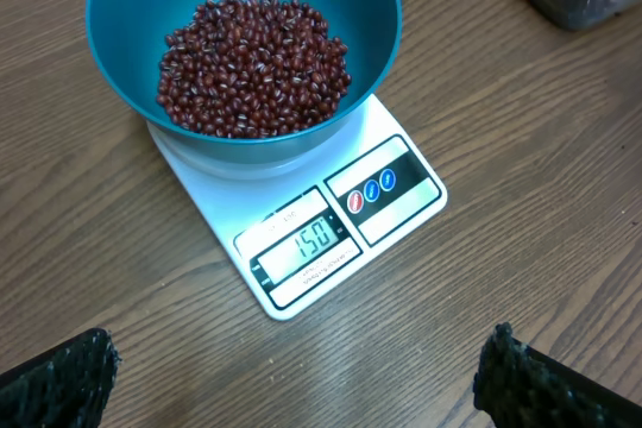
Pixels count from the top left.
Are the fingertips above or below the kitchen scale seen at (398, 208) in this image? The fingertips appear below the kitchen scale seen at (398, 208) in the image.
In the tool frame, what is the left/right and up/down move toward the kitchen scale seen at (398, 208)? Move 0.066 m to the right and 0.041 m down.
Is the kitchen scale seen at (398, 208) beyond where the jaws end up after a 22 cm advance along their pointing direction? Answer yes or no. No.
